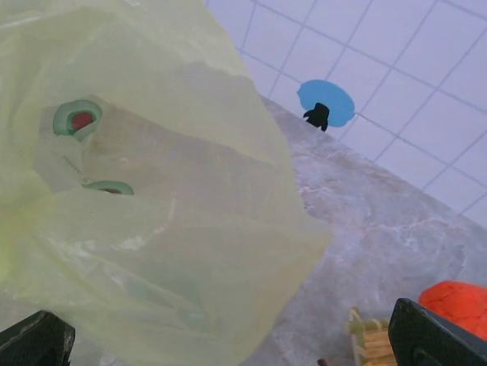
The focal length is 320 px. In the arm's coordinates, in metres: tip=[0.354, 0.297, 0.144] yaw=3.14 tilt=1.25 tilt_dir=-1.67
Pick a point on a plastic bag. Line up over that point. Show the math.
Plastic bag: at (184, 242)
Going straight down, the gripper lands: below the image
Gap right in the image ~ -0.003 m
Gap up in the image ~ 0.119 m
Image right, in the arm's axes = (cos(yaw), sin(yaw)) = (cos(3.14), sin(3.14)) = (-1.000, 0.002)
Image up, in the arm's axes = (-sin(yaw), cos(yaw)) = (-0.002, -1.000)
Move = gap right * image right + gap up * image up = -0.003 * (-1.000, 0.002) + 0.119 * (-0.002, -1.000) = (0.003, -0.119) m
New position = tip + move = (0.354, 0.297) + (0.003, -0.119) = (0.357, 0.178) m
Length of the move = sqrt(0.003**2 + (-0.119)**2) = 0.119 m
Lined up before the move (within 0.02 m)? 0.119 >= 0.02, so no
